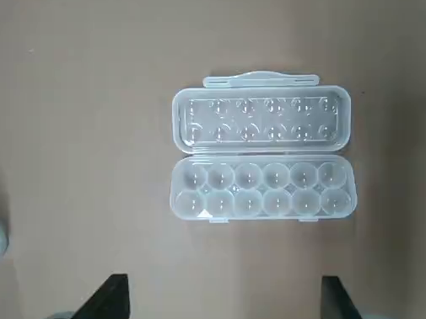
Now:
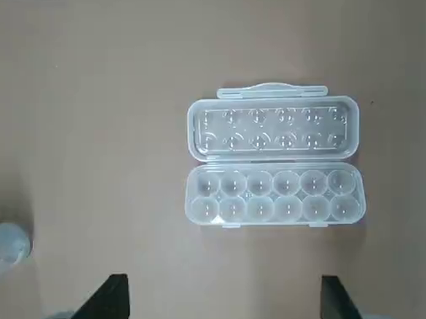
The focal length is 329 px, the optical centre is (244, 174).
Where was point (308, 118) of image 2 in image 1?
[298, 108]
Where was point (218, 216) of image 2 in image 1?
[204, 211]
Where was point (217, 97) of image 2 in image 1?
[203, 85]
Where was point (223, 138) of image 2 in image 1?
[210, 129]
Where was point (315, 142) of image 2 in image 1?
[306, 134]
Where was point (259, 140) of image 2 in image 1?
[247, 132]
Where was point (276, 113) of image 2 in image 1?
[265, 103]
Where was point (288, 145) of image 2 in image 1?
[278, 136]
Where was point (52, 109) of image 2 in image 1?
[27, 98]
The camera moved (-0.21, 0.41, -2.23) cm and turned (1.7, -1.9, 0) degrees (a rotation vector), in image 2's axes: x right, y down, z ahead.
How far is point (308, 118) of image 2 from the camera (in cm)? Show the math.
In image 1: (298, 108)
Lens distortion: small
With the camera's turn undone = (298, 108) rotated by (-1.7, 1.9, 0) degrees = (309, 118)
Disparity in x = 309 - 308 = 1 px, too small to triangulate
Depth ≈ 59.2 cm
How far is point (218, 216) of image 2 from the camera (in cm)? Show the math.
In image 1: (204, 211)
Lens distortion: small
With the camera's turn undone = (204, 211) rotated by (-1.7, 1.9, 0) degrees = (215, 221)
Disparity in y = 221 - 216 = 5 px, too small to triangulate
Depth ≈ 58.6 cm
